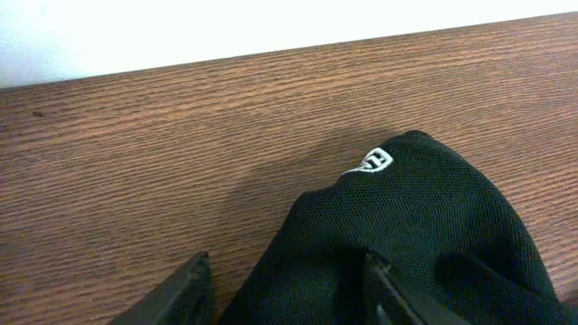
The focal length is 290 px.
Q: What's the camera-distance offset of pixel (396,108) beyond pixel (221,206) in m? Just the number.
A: 0.025
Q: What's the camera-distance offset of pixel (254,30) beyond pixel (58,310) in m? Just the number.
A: 0.045
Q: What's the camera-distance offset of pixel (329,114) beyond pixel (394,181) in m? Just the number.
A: 0.034
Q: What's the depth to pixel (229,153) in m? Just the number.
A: 0.117
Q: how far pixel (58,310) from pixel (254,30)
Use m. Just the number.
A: 0.131
